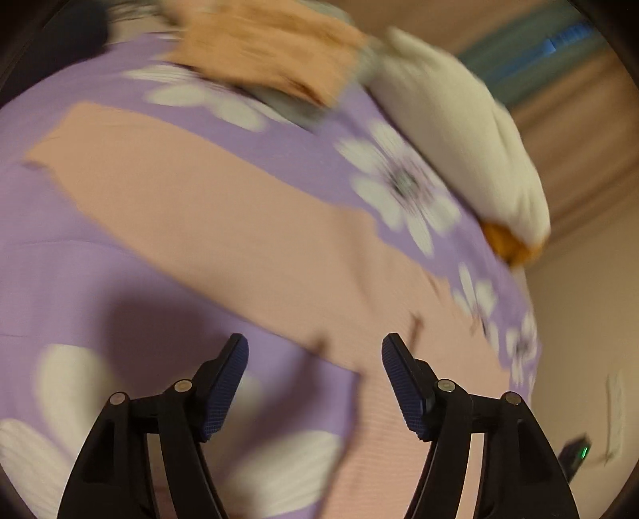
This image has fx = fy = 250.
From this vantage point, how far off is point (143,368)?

105 mm.

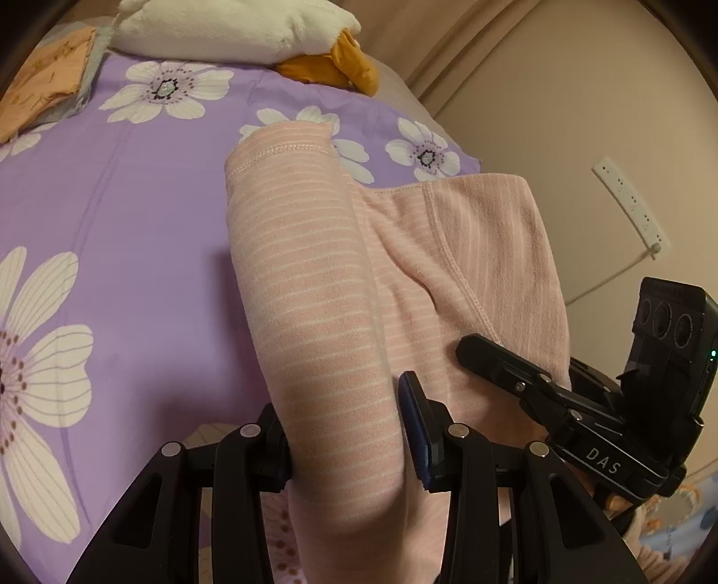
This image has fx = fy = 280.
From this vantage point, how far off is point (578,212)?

736 mm.

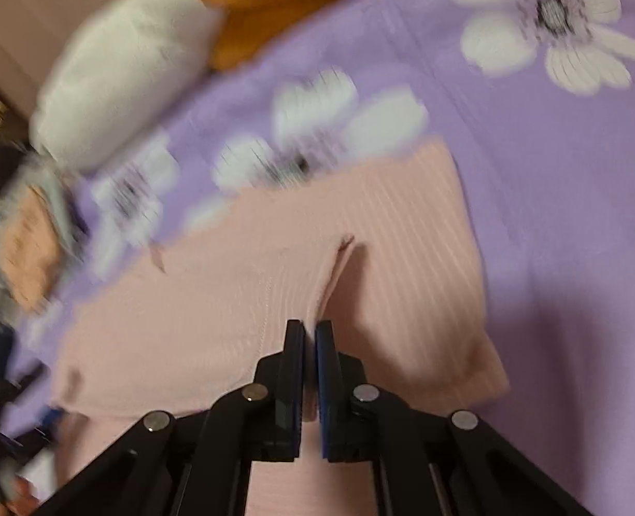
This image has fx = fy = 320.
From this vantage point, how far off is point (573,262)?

113 mm.

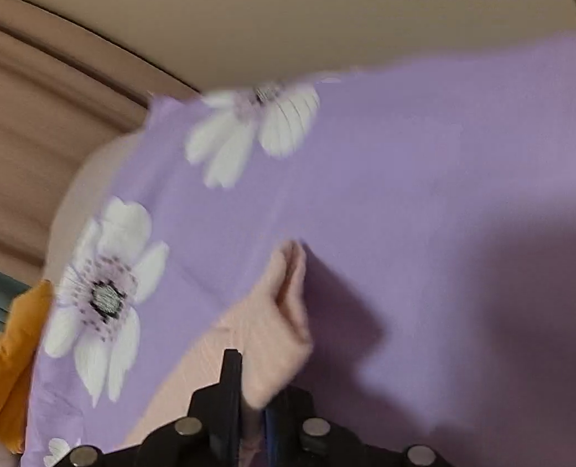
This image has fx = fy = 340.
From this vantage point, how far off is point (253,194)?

229 mm.

